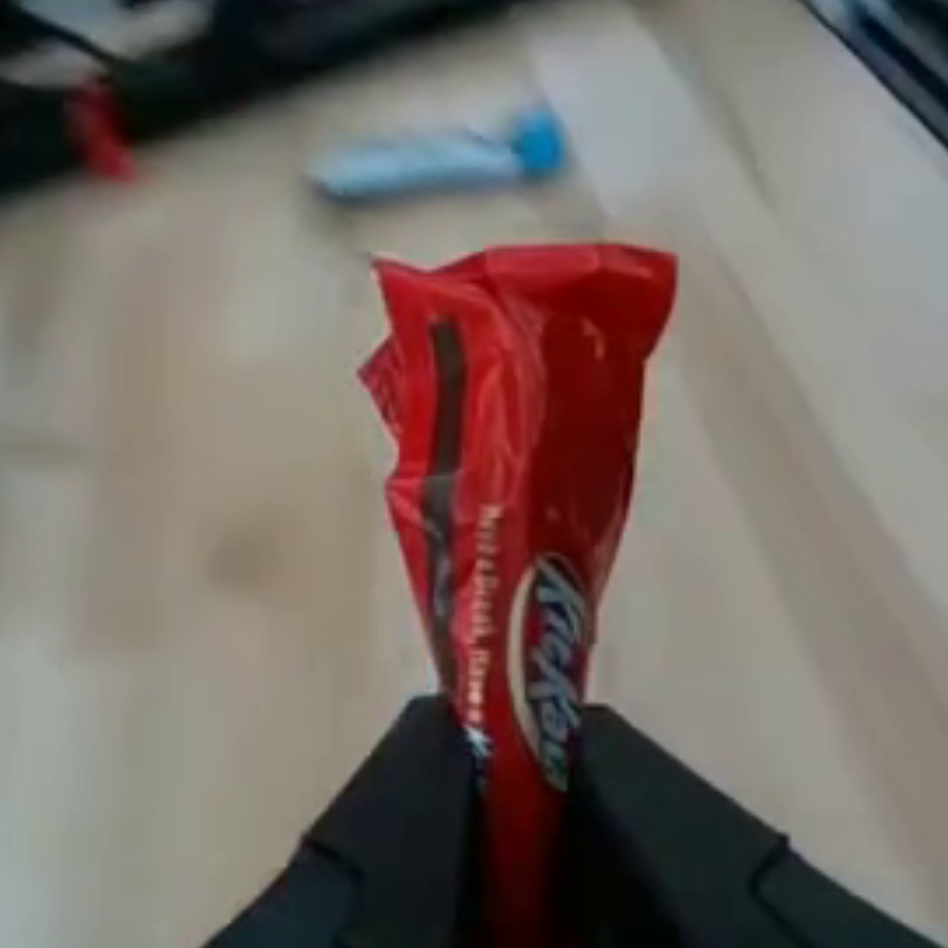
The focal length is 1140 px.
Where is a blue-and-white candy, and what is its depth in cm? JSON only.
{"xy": [435, 155], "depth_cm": 39.2}
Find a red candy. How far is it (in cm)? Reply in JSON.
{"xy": [526, 442], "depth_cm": 9.4}
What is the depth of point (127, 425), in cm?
36.3
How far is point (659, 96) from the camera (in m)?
0.395
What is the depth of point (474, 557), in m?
0.095
